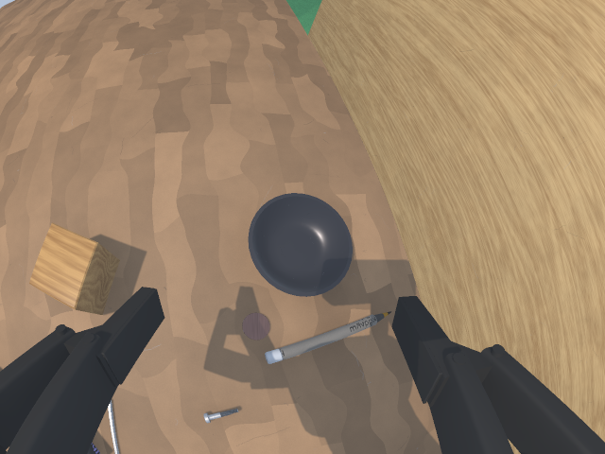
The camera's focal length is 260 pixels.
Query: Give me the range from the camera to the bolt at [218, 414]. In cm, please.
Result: 14.5
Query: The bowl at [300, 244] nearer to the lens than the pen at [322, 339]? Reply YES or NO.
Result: NO
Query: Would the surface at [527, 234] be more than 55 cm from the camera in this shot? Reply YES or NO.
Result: NO
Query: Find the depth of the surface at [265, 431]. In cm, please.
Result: 15.3
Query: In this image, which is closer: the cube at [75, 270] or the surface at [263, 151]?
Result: cube at [75, 270]
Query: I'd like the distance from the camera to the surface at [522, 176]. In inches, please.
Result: 12.6
